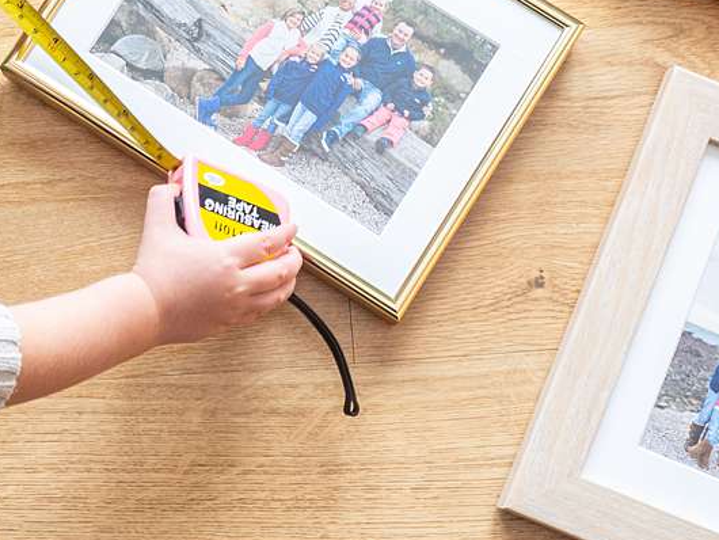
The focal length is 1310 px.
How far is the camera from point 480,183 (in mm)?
1004

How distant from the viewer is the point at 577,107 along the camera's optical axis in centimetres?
105

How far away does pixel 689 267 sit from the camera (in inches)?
40.7

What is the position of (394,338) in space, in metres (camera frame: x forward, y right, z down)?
(1.02, 0.03, 0.05)

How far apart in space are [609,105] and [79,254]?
42 centimetres

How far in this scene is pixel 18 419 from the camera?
981 mm

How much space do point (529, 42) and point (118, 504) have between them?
47 centimetres

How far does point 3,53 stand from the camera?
3.24ft

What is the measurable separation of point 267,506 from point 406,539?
108 millimetres

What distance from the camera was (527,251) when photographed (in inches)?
40.6

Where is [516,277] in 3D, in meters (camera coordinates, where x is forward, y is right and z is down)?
(1.03, 0.12, 0.01)

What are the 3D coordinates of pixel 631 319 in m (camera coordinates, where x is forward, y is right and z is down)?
(1.02, 0.20, 0.04)

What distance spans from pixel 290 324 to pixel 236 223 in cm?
11

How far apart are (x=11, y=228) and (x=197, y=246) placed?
0.17m

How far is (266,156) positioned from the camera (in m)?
0.99

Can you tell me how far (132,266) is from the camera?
99 centimetres

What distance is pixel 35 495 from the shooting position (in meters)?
0.98

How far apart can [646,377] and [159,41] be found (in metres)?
0.45
